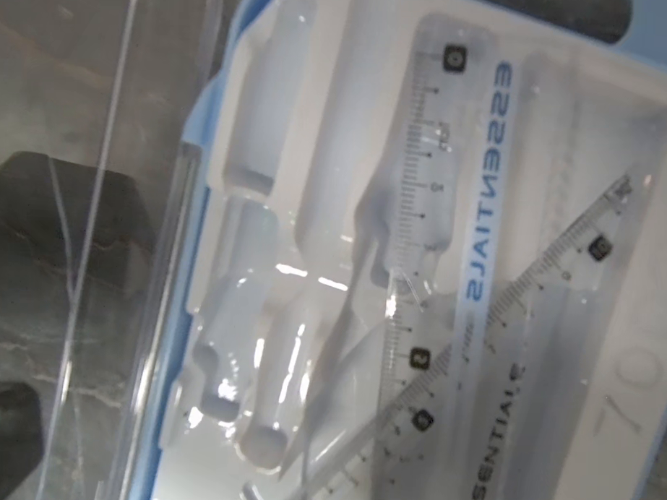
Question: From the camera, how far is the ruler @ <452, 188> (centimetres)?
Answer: 8.6 cm

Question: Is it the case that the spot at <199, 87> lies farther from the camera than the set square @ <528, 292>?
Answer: yes

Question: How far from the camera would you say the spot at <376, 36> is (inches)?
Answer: 3.4 in

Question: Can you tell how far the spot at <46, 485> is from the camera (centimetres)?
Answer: 14.0 cm

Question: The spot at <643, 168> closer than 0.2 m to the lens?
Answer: yes

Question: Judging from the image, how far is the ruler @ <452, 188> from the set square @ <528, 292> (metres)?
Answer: 0.023 m

